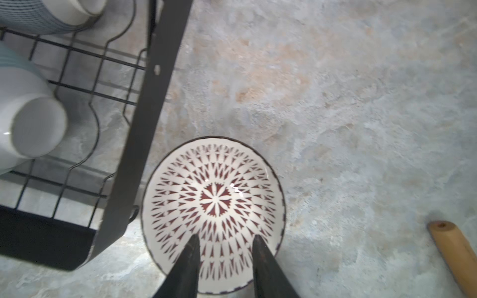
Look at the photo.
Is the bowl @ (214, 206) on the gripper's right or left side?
Left.

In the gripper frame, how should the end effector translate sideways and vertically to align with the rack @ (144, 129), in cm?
Left 7.9 centimetres; up 3.4 centimetres.

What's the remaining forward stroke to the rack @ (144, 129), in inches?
3.3 inches.

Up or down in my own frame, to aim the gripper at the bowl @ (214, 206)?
Down.

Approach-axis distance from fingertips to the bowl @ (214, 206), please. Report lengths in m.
0.073 metres.

